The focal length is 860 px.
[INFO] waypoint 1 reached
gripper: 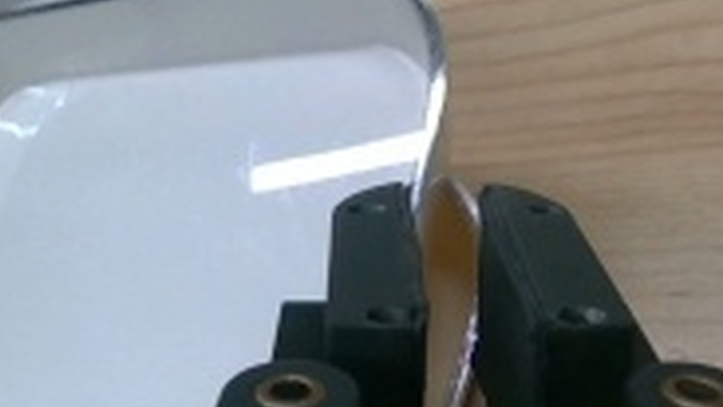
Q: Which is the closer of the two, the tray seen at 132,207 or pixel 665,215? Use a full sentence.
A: Depth-wise, of the tray seen at 132,207 and pixel 665,215, the nearer is pixel 665,215.
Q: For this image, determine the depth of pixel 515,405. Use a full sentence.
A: The range from the camera to pixel 515,405 is 7.9cm.
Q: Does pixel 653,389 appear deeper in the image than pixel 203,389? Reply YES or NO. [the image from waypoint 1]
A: NO.
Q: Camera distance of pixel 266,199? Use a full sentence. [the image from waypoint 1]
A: The camera is separated from pixel 266,199 by 18.0cm.
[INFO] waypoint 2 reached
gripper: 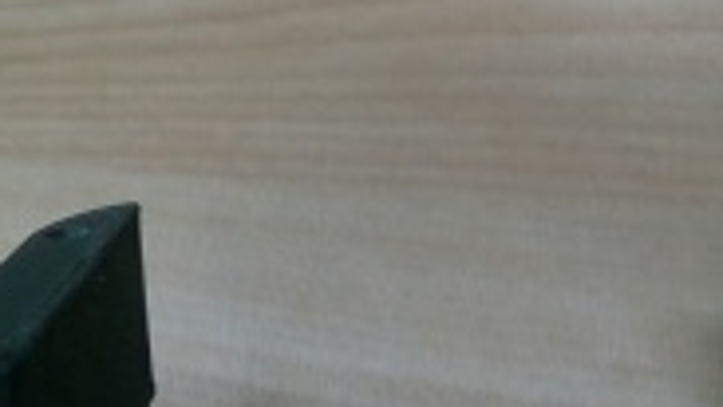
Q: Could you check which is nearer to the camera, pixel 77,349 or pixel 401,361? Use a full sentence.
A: Between pixel 401,361 and pixel 77,349, the nearer to the camera turns out to be pixel 77,349.
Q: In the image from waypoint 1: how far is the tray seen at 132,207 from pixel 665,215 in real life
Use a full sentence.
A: Measured point to point, pixel 665,215 and the tray seen at 132,207 are 11.6cm apart.
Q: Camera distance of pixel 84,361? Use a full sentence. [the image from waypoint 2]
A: The camera is separated from pixel 84,361 by 7.9cm.
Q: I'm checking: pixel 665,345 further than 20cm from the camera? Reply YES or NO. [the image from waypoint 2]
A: NO.
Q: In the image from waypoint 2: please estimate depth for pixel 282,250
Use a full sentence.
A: Pixel 282,250 is at a depth of 12.6cm.
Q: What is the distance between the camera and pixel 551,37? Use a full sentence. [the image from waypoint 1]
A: The camera's distance to pixel 551,37 comes out to 18.0cm.
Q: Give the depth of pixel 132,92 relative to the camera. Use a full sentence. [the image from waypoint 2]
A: Pixel 132,92 appears at a camera distance of 14.7cm.
